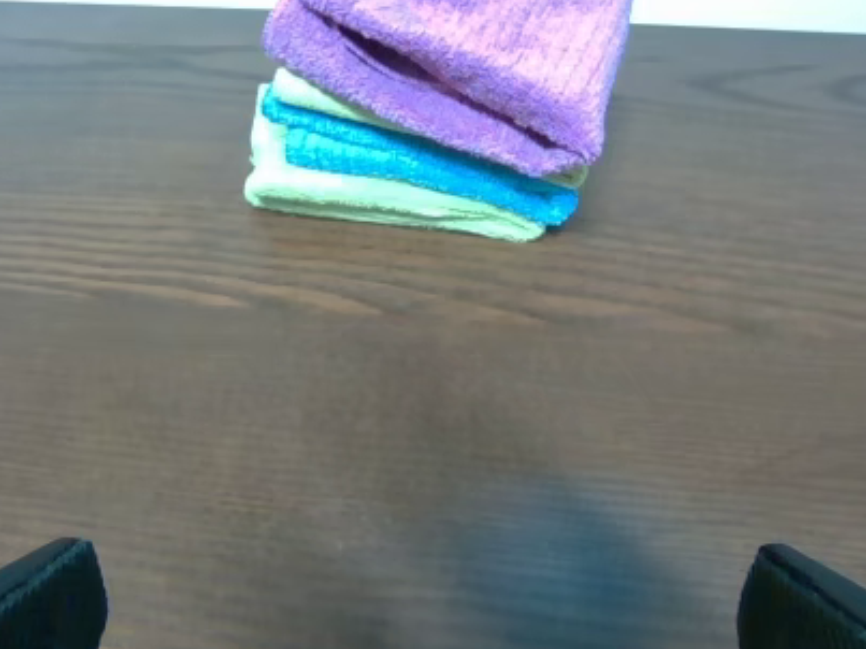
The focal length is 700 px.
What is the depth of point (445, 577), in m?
0.235
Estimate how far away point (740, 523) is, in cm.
25.0
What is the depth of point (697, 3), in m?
0.567
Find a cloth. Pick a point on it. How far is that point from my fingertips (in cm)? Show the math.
Where the fingertips would meet: pixel (408, 577), depth ≈ 9.5 cm
Cloth: pixel (460, 35), depth ≈ 30.9 cm
Forward = object depth - fingertip depth = 30.9 - 9.5 = 21.4 cm
Right of the fingertips ≈ 2.1 cm
Down from the fingertips ≈ -16.5 cm
Straight-line distance = sqrt(forward^2 + right^2 + down^2) = sqrt(21.4^2 + 2.1^2 + (-16.5)^2) = 27.1 cm
